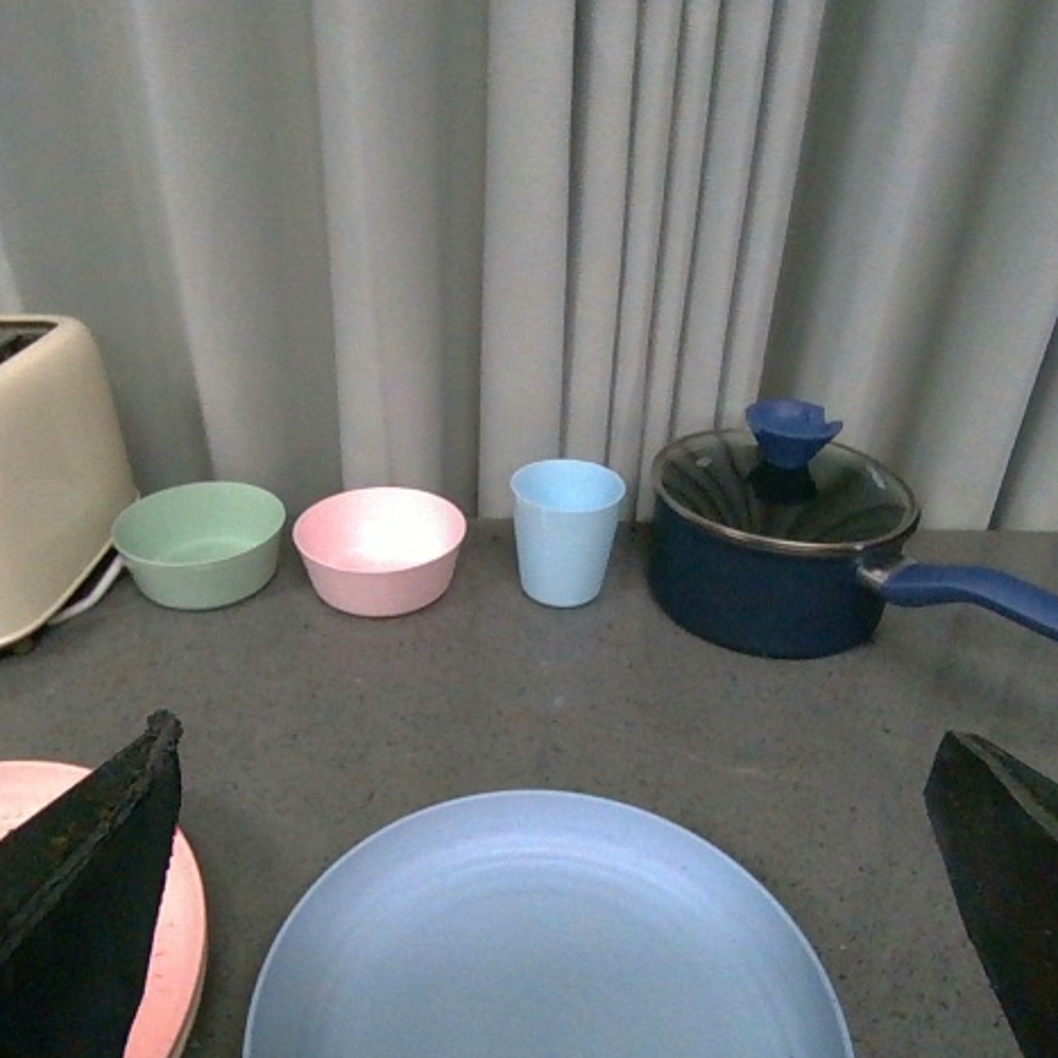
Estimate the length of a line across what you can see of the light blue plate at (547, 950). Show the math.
Actual span: about 21.1 cm
Edges: (275, 939), (805, 939)
Apparent span = 805 - 275 = 530 px
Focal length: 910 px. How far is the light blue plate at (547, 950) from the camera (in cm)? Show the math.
Depth = focal length * actual span / apparent span = 910 * 21.1 / 530 = 36.2 cm
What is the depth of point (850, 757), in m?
0.488
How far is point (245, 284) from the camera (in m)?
0.637
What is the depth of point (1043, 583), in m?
0.634
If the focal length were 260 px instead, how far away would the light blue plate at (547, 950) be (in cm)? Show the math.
Depth = focal length * actual span / apparent span = 260 * 21.1 / 530 = 10.4 cm
